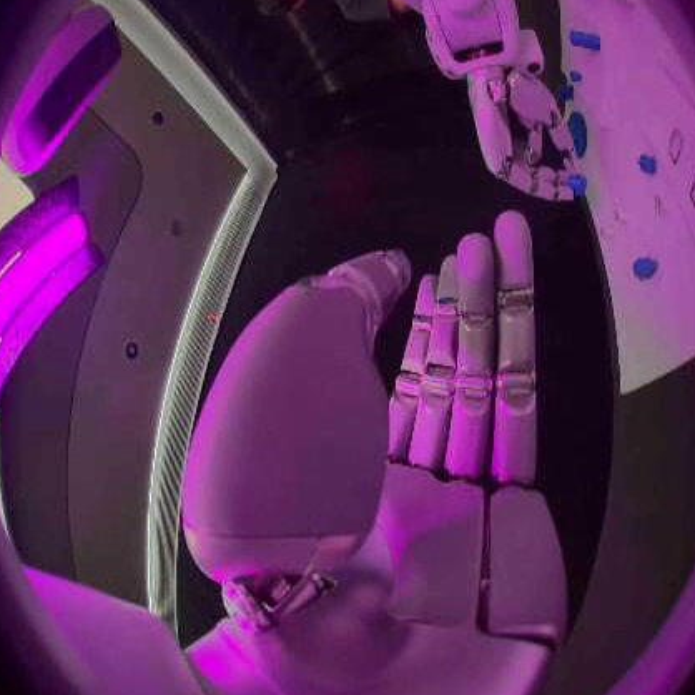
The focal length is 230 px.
Question: How far off is the spot at x=211, y=143 from whoever took this picture? Answer in a sentence.
Answer: The z-distance from the camera to the spot at x=211, y=143 is 94.4 centimeters.

Question: what is distance between the spot at x=233, y=158 and the spot at x=211, y=143
Answer in a sentence.
Answer: A string stretched from the spot at x=233, y=158 to the spot at x=211, y=143 would measure 16.2 centimeters.

Question: What is the distance between the camera and the spot at x=185, y=178? Answer in a sentence.
Answer: Relative to the camera, the spot at x=185, y=178 sits at a depth of 85.9 centimeters.

Question: How far from the spot at x=162, y=335 is the spot at x=185, y=178? Answer in a sentence.
Answer: The segment joining the spot at x=185, y=178 and the spot at x=162, y=335 has a length of 62.4 centimeters.

Question: Estimate how far from the lens the spot at x=225, y=215 is. Answer in a sentence.
Answer: By my estimate, the spot at x=225, y=215 is 110.3 centimeters from the camera.

Question: How far from the camera would you say the spot at x=172, y=363 is? Answer in a sentence.
Answer: From the lens, the spot at x=172, y=363 is about 89.4 centimeters away.

Question: Is the spot at x=208, y=145 at a shallower depth than the spot at x=233, y=158? Reply YES or NO.
Answer: YES

Question: How far is the spot at x=172, y=363 away from the spot at x=208, y=145? Answer in a sentence.
Answer: The distance separating the spot at x=172, y=363 and the spot at x=208, y=145 is roughly 93.6 centimeters.

